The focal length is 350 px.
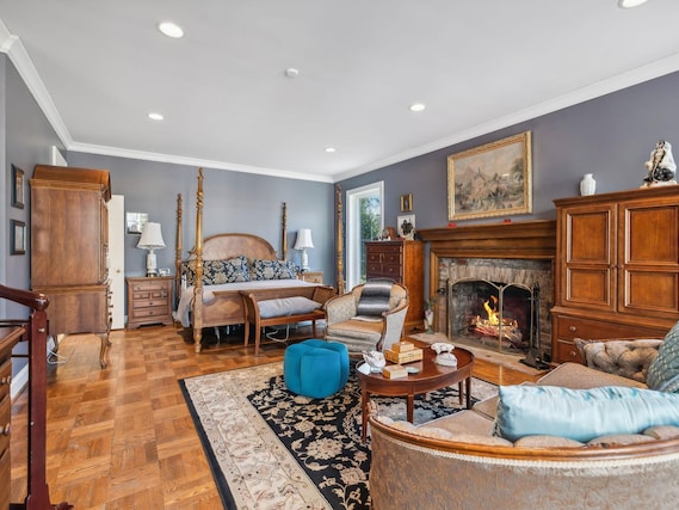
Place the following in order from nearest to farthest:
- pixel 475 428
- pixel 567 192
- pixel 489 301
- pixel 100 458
pixel 475 428 < pixel 100 458 < pixel 567 192 < pixel 489 301

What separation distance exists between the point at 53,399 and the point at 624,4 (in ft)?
16.4

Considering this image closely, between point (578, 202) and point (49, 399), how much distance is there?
15.6ft

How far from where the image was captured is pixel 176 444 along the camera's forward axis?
216cm

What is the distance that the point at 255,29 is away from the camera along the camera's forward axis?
2450 millimetres

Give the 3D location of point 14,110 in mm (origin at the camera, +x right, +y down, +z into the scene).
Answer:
(-2678, -1192, 2881)

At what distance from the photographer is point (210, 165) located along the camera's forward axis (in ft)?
20.0

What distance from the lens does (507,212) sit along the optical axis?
4.06m

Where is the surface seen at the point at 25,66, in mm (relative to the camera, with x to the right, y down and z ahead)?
(-2635, -1584, 2931)

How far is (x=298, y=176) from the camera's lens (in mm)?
6995

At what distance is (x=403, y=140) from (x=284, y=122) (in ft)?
5.69

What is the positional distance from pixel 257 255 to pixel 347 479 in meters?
5.12

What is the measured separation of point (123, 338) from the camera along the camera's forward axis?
4.69 m

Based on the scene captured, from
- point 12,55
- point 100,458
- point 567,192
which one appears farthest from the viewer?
point 567,192

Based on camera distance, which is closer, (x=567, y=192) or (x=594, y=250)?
(x=594, y=250)

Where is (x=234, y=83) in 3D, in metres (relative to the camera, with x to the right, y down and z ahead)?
(-0.98, -1.60, 3.23)

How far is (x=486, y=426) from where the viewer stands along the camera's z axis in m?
1.56

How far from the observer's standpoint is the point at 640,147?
9.86 feet

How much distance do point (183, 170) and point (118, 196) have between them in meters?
1.07

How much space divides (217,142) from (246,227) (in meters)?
1.85

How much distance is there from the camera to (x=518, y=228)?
3.77 meters

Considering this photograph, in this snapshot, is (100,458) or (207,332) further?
(207,332)

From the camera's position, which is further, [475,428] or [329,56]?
[329,56]
